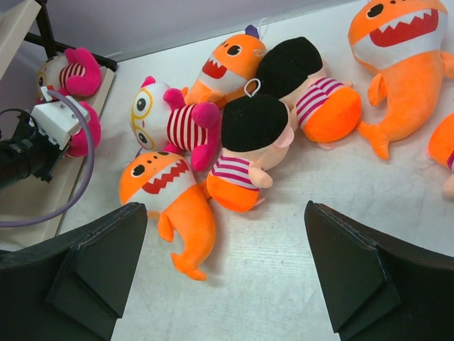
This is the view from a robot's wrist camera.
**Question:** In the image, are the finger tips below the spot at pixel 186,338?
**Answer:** no

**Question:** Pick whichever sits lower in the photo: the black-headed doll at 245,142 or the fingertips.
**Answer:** the fingertips

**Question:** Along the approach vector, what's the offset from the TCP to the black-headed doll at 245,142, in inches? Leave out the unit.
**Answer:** 7.3

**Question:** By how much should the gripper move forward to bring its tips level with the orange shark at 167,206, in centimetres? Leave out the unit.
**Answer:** 14.6

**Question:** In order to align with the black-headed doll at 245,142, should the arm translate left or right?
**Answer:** right

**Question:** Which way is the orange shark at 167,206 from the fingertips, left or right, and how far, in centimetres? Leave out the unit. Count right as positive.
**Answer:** -8.4

